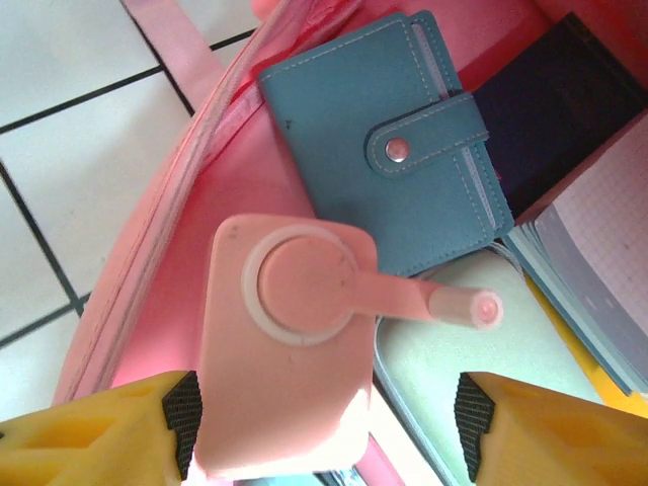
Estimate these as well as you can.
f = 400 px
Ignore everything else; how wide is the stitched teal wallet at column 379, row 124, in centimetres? Something like 7.5 cm.
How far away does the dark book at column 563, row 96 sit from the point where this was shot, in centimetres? That's 21.2 cm.
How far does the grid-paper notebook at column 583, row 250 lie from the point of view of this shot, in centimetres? Looks like 17.8 cm.
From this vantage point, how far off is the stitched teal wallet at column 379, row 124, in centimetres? I'd estimate 16.1 cm.
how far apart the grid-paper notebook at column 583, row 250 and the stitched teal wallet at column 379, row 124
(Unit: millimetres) Roughly 109 mm.
